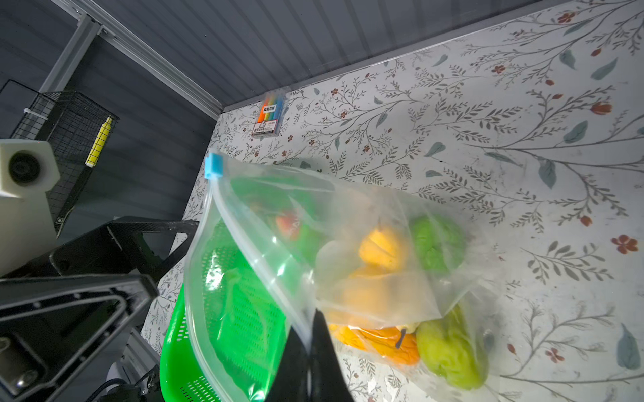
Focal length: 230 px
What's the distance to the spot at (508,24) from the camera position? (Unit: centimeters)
~35.6 cm

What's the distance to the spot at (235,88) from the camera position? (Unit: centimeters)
~75.4 cm

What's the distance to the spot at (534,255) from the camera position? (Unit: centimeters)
~25.6 cm

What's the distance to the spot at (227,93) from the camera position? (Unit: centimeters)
~79.3 cm

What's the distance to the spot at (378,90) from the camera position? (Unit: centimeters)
~45.9 cm

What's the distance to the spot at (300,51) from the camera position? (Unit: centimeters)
~56.1 cm

